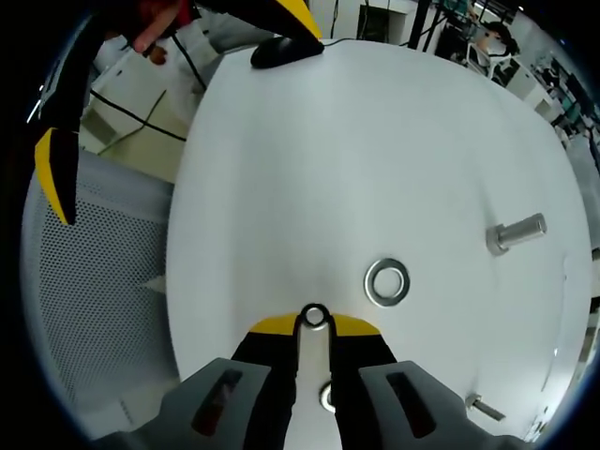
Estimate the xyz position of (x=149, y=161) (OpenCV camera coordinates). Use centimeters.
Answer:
(-113.2, -48.5, 103.4)

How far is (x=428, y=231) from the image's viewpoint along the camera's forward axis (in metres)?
0.137

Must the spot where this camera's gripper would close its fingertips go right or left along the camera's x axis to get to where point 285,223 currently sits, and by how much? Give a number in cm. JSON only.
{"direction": "left", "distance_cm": 2.0}

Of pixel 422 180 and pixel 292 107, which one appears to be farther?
pixel 292 107

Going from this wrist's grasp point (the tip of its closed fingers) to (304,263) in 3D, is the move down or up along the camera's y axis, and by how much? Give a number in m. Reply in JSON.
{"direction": "up", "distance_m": 0.038}

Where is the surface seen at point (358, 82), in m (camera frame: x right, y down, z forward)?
(0.061, -0.176, 0.185)

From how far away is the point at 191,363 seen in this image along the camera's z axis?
0.390 feet

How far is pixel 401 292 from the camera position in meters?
0.127

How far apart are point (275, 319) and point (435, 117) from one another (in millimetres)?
252

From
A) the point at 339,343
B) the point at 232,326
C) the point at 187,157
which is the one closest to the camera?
the point at 339,343

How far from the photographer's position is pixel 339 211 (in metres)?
0.145

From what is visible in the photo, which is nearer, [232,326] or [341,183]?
[232,326]

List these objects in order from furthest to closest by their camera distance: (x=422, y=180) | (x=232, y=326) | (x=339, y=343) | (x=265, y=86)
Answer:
(x=265, y=86), (x=422, y=180), (x=232, y=326), (x=339, y=343)

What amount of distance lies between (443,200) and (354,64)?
216mm

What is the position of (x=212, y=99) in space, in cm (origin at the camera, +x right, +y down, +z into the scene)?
(-12.0, -16.4, 19.2)

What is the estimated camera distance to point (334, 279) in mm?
133

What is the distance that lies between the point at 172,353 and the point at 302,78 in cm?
32.8

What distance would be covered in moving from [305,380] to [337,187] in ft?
0.487

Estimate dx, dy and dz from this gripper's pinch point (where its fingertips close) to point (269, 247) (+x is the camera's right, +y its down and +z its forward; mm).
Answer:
(-31, -48, 15)

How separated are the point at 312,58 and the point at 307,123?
0.482 feet

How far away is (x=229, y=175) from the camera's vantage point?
0.158m

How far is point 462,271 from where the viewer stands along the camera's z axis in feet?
0.416

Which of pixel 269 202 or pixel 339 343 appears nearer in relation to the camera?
pixel 339 343

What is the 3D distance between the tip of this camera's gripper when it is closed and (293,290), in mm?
25

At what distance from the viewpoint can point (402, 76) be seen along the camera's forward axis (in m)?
0.191

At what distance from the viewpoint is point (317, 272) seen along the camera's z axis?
0.135 meters

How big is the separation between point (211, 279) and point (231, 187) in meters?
0.076
